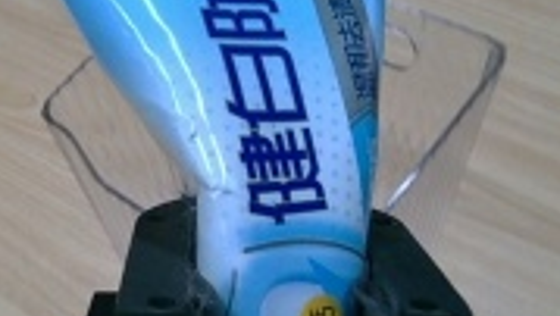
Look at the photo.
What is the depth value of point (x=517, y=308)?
I'd say 10.7 in.
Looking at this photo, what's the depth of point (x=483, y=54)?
7.9 in.
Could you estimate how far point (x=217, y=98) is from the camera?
That's 3.5 in.
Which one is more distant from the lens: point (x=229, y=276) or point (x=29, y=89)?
That's point (x=29, y=89).
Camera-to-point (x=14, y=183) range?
Depth: 12.9 in.
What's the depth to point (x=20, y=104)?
It's about 14.4 in away.
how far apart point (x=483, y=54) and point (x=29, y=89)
Best guess: 10.2 in.
